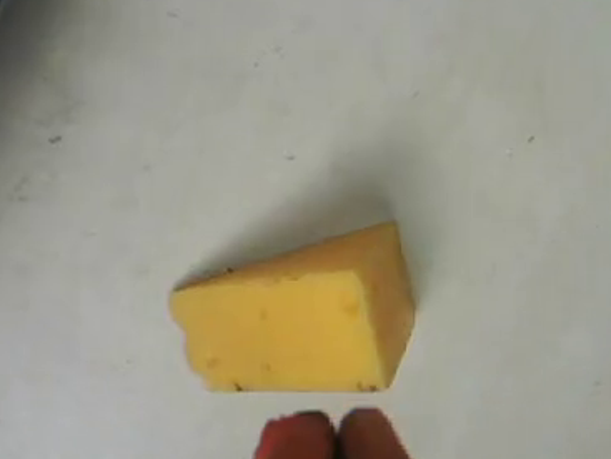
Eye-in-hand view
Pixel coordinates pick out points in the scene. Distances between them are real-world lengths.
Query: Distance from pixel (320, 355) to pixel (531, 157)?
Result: 0.090 m
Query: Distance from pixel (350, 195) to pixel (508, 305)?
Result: 0.061 m
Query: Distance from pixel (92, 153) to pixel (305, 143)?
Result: 0.060 m
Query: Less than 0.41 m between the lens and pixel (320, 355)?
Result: yes
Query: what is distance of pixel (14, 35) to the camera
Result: 0.228 m
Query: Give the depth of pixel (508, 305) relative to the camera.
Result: 0.251 m
